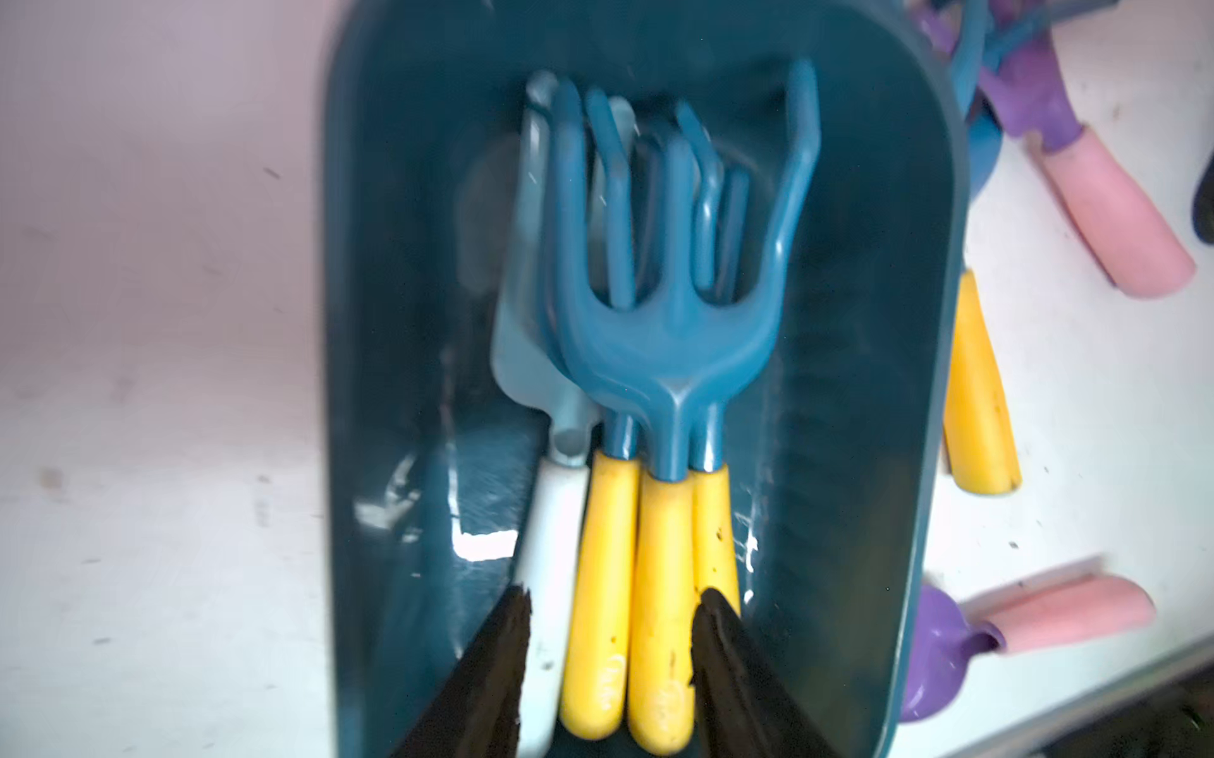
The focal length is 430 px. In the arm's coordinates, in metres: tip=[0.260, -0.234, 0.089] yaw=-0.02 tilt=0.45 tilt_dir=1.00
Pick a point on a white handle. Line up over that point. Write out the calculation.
White handle: at (548, 525)
Going straight down, the gripper lands at: (569, 508)
Gap right in the picture ~ -0.008 m
Gap up in the picture ~ -0.006 m
Picture right, in the arm's axes = (cos(yaw), sin(yaw)) = (cos(-0.02), sin(-0.02)) = (1.000, -0.020)
Picture up, in the arm's axes = (-sin(yaw), cos(yaw)) = (0.020, 1.000)
Move = gap right * picture right + gap up * picture up = -0.008 * (1.000, -0.020) + (-0.006) * (0.020, 1.000) = (-0.008, -0.006) m
Goal = tip + move = (0.260, -0.234) + (-0.008, -0.006) = (0.252, -0.240) m
Distance to move = sqrt((-0.008)**2 + (-0.006)**2) = 0.010 m
Lined up before moving (within 0.02 m)? 0.010 < 0.02, so yes
